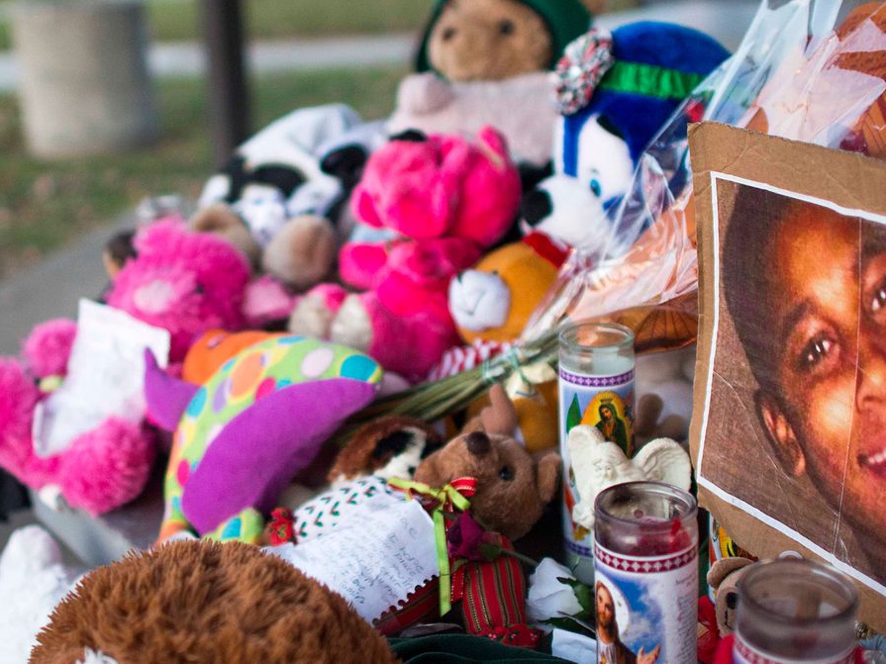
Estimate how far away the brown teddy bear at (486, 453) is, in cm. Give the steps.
Endpoints: (505, 390), (416, 482)
True size ≈ 15.8 cm
Apparent size = √((505 − 416)² + (482 − 390)²) = 128 px
Focal length ≈ 1160 px
Depth = focal length × true size ÷ apparent size = 1160 × 15.8 ÷ 128 = 143.2 cm
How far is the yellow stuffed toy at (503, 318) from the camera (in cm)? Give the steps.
Endpoints: (541, 233), (529, 449)
True size ≈ 33.7 cm
Apparent size = √((541 − 529)² + (449 − 233)²) = 216 px
Depth = focal length × true size ÷ apparent size = 1160 × 33.7 ÷ 216 = 181.0 cm
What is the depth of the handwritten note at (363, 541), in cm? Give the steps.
Endpoints: (308, 501), (427, 585)
True size ≈ 16.4 cm
Apparent size = √((427 − 308)² + (585 − 501)²) = 146 px
Depth = focal length × true size ÷ apparent size = 1160 × 16.4 ÷ 146 = 130.3 cm
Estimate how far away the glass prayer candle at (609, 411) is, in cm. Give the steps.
Endpoints: (586, 324), (586, 568)
True size ≈ 28.6 cm
Apparent size = 568 − 324 = 244 px
Depth = focal length × true size ÷ apparent size = 1160 × 28.6 ÷ 244 = 136.0 cm
